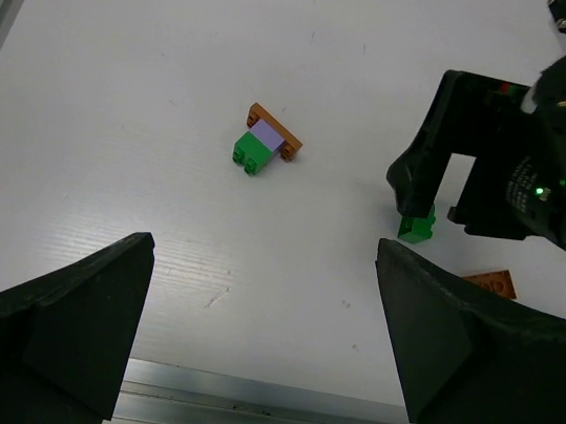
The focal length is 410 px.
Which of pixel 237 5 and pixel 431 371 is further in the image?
pixel 237 5

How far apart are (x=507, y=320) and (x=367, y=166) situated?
1.246 ft

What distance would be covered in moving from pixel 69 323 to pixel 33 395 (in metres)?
0.017

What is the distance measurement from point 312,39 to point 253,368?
36.0cm

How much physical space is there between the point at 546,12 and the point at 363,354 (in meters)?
0.530

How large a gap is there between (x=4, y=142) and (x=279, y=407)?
35.3cm

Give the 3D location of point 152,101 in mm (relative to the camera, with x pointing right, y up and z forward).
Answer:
(-133, 113, 414)

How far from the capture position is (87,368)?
0.102 meters

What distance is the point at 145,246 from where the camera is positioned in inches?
5.70

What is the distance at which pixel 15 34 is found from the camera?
15.85 inches

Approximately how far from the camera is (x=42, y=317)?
0.082 metres

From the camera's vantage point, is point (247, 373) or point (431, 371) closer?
point (431, 371)

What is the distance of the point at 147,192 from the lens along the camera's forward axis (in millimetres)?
392

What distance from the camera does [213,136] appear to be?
16.47 inches

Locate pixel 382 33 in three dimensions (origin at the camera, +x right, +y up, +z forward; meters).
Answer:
(0.121, 0.218, 0.494)

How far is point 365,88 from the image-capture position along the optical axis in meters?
0.470

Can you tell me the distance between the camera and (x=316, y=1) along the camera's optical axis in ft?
1.594

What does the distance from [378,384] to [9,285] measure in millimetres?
342

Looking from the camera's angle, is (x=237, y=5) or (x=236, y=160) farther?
(x=237, y=5)

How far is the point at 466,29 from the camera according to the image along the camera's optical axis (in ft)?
1.714

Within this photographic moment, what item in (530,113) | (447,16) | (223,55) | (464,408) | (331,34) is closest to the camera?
(464,408)

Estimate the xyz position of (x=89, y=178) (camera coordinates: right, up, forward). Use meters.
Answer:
(-0.182, 0.031, 0.384)

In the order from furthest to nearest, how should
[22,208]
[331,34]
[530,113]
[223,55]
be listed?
[331,34]
[223,55]
[22,208]
[530,113]
